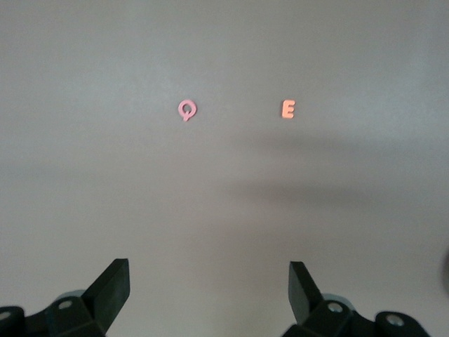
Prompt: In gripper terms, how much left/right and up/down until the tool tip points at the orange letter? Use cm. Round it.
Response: 12 cm right; 15 cm up

